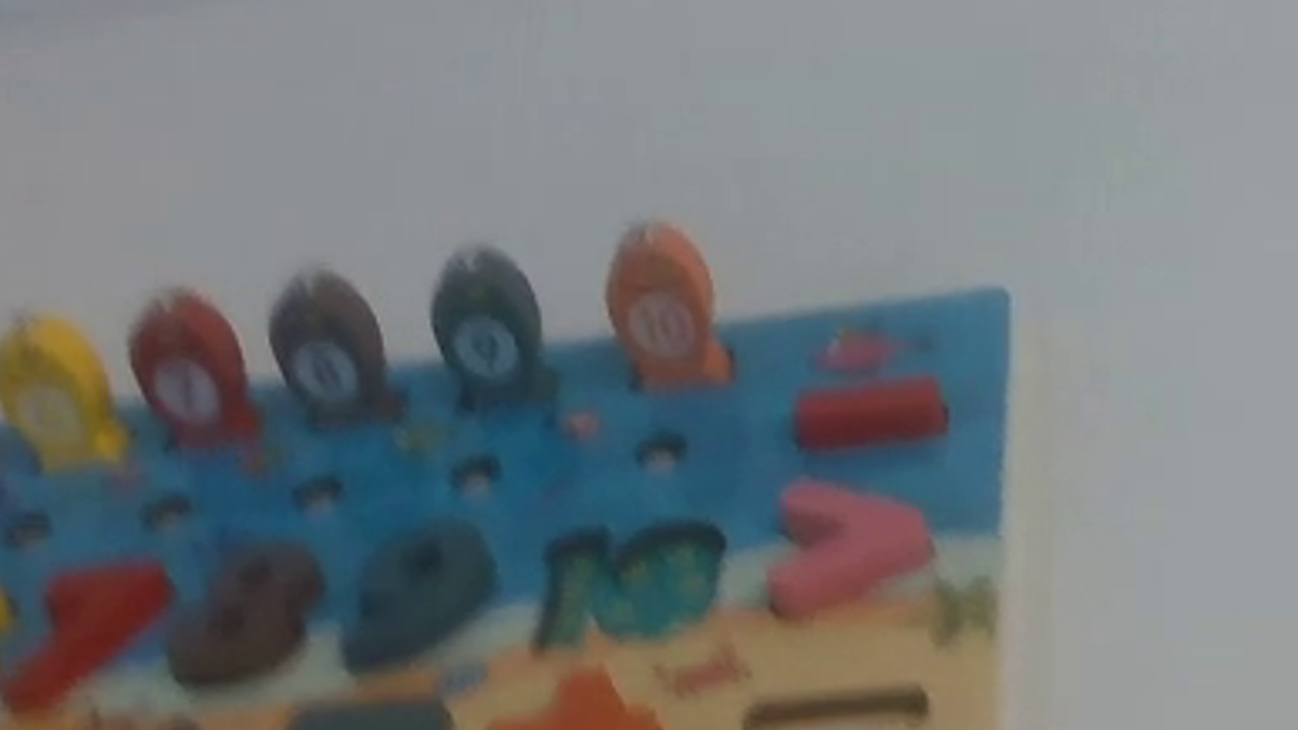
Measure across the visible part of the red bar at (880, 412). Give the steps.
Physical span ≈ 3.2 cm
Edges: (796, 422), (947, 405)
Apparent span = sqrt((947 - 796)^2 + (422 - 405)^2) = 152 px
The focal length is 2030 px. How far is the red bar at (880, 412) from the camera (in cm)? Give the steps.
Distance from the camera = focal length * physical span / apparent span = 2030 * 3.2 / 152 = 42.7 cm
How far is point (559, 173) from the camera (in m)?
0.575
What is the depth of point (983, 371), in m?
0.448
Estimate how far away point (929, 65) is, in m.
0.583
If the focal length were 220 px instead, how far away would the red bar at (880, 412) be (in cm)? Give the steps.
Distance from the camera = focal length * physical span / apparent span = 220 * 3.2 / 152 = 4.6 cm
